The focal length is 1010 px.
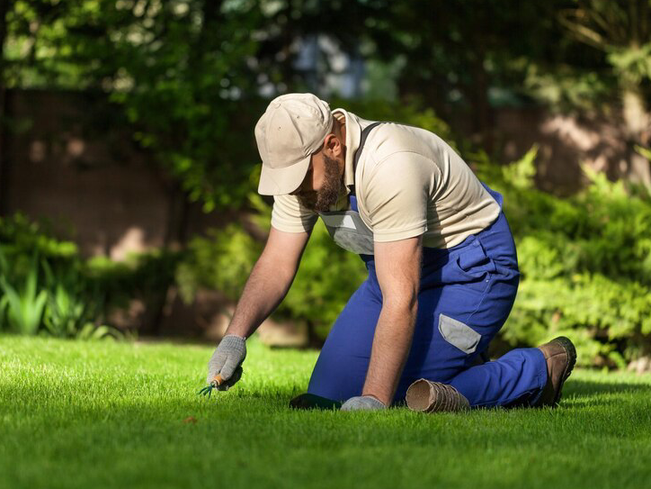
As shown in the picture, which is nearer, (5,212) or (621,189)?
(621,189)

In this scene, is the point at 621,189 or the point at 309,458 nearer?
the point at 309,458

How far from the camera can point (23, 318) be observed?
761 cm

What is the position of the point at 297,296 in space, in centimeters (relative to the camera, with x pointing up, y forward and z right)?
(-49, 942, -26)

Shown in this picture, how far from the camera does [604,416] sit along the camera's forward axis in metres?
4.20

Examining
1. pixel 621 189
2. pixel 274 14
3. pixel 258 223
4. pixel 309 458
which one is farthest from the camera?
pixel 274 14

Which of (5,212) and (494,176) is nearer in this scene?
(494,176)

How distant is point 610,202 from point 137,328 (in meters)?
5.97

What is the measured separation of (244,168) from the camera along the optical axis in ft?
36.8

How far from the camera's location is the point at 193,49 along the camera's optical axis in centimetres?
1119

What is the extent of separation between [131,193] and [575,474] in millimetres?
9516

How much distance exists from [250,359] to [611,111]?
6.68 m

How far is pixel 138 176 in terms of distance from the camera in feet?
38.9

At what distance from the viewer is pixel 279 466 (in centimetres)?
278

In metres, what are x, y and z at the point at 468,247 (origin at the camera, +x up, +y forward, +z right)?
(-0.01, 4.38, 0.62)

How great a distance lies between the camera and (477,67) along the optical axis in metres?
12.7

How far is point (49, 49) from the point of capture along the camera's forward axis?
12.6 meters

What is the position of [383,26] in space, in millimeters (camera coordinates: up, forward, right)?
(2922, 13549, 778)

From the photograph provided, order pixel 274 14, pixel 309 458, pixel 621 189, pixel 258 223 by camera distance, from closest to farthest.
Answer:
pixel 309 458 → pixel 621 189 → pixel 258 223 → pixel 274 14

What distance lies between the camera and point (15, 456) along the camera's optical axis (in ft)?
9.31

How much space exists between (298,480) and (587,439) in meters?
1.28

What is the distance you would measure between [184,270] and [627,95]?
538 cm

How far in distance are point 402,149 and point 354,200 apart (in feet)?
1.34
